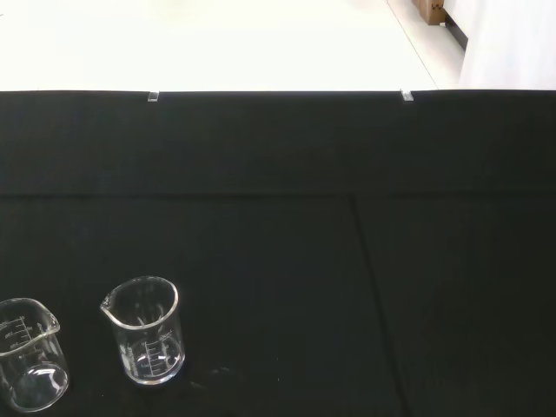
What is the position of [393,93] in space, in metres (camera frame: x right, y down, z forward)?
(0.227, -0.233, 1.063)

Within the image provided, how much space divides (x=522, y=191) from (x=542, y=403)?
37.2 cm

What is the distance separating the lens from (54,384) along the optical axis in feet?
1.793

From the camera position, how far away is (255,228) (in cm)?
74.0

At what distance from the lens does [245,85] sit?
2592mm

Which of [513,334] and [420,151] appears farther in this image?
[420,151]

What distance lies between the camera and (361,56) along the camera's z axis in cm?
297.0

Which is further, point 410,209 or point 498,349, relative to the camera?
point 410,209

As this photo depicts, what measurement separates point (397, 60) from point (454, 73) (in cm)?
32.0

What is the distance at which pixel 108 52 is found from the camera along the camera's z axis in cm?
277.5

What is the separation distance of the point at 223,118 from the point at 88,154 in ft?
0.804

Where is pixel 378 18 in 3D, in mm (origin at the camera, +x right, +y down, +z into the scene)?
(625, -1221, 3409)

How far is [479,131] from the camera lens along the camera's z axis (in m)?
0.955

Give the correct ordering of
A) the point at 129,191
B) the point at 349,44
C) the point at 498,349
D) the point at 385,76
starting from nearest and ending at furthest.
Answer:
the point at 498,349 < the point at 129,191 < the point at 385,76 < the point at 349,44

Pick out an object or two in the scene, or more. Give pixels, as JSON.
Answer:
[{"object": "spouted beaker", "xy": [146, 330]}]

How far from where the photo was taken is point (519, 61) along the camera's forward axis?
4.401 feet

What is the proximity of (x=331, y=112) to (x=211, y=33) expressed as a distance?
7.396 feet

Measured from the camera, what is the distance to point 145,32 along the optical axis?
2993 mm
